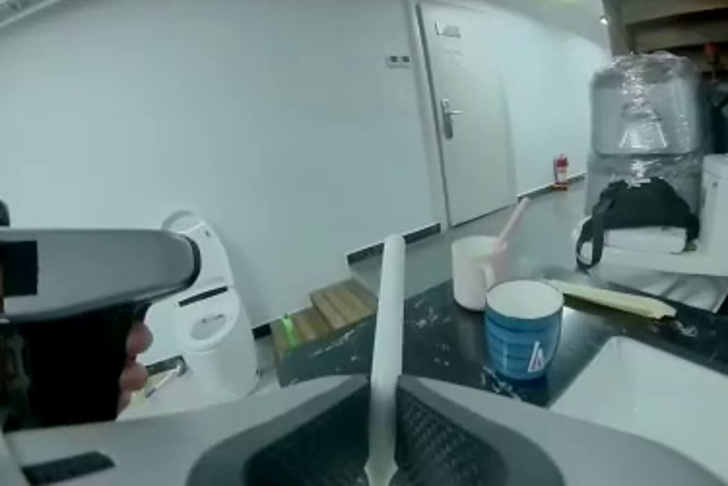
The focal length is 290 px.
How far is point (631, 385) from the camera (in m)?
0.299
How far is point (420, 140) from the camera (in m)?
2.355
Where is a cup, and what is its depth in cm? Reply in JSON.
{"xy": [476, 257], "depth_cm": 39.1}
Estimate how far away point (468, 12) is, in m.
2.349
